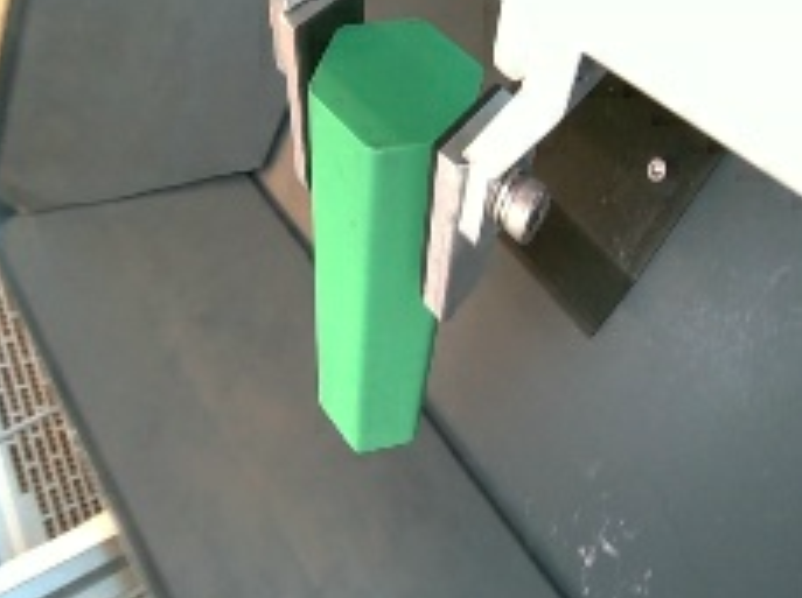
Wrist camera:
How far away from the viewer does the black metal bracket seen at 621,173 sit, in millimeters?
~323 millimeters
